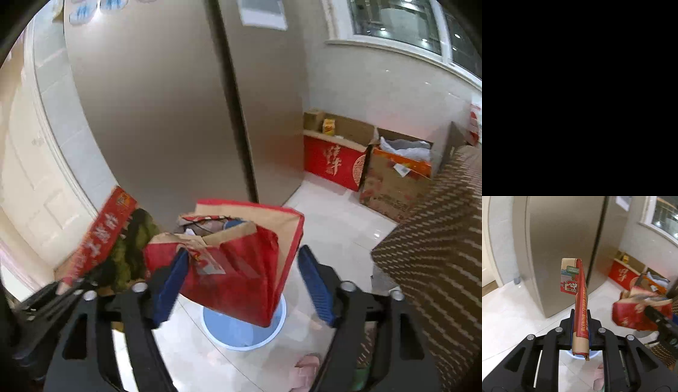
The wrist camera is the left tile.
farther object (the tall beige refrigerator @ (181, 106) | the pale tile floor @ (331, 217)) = pale tile floor
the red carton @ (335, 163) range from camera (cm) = 105
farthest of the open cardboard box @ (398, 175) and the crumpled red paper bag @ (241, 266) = open cardboard box
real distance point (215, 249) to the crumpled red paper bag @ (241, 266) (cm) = 2
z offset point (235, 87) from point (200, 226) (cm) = 43
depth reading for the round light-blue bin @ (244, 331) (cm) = 56
